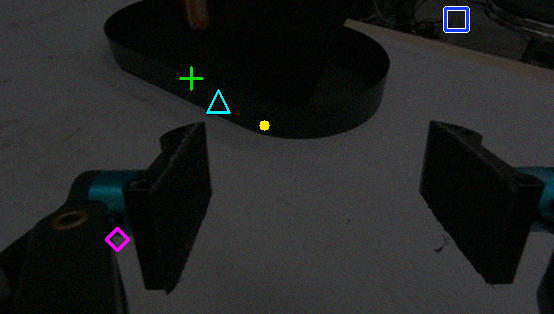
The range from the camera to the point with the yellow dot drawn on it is 0.256 m.
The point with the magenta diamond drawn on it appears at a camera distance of 0.194 m.
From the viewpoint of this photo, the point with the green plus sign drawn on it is 0.271 m away.
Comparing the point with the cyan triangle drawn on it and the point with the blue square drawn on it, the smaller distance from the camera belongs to the point with the cyan triangle drawn on it.
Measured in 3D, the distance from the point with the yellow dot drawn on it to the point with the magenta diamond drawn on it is 0.123 m.
